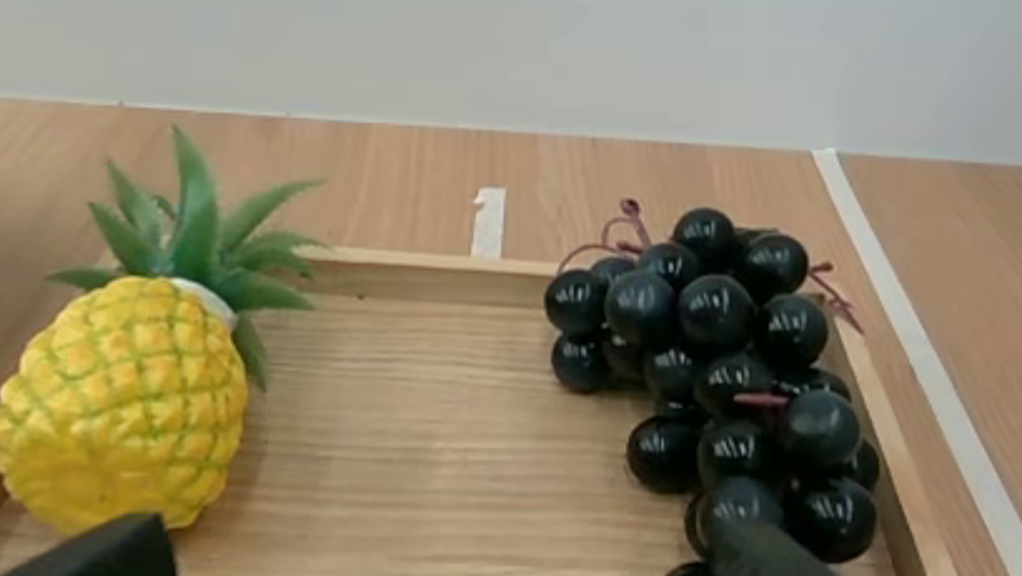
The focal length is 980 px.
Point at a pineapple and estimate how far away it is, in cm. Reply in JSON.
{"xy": [116, 419], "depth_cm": 22.0}
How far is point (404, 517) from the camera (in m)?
0.270
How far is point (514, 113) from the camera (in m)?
0.481
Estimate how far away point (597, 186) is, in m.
0.448
